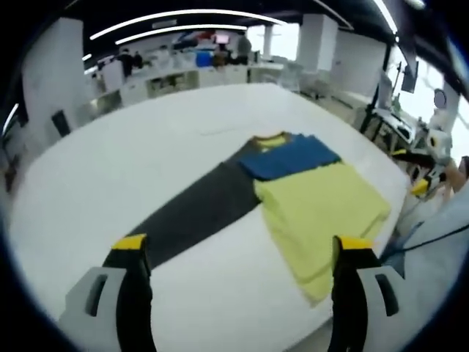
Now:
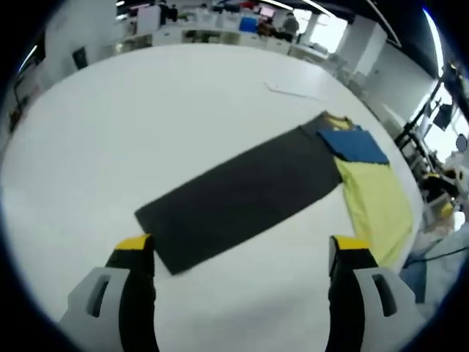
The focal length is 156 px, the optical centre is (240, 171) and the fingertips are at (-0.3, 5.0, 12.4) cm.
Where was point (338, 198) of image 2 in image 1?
[255, 218]
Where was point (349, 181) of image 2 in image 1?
[268, 200]
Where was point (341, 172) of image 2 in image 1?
[257, 194]
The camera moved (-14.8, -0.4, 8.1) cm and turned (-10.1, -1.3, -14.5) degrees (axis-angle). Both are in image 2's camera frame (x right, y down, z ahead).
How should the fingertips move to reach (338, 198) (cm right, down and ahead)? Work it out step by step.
Same point in image 1: (255, 218)
Lens distortion: too large to triangulate
Depth by eye: about 22.5 cm
Right of the camera: about 16.8 cm
Down from the camera: about 4.5 cm
From the fingertips = (right, down, depth) - fingertips = (16.8, 4.5, 22.5) - (-0.3, 5.0, 12.4) = (17.1, -0.5, 10.1) cm
Between the fingers? no
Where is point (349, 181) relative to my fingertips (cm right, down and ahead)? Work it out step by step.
Same point in image 1: (268, 200)
Lens distortion: too large to triangulate
Depth by eye: about 23.9 cm
Right of the camera: about 20.5 cm
Down from the camera: about 1.8 cm
From the fingertips = (right, down, depth) - fingertips = (20.5, 1.8, 23.9) - (-0.3, 5.0, 12.4) = (20.8, -3.2, 11.5) cm
Between the fingers? no
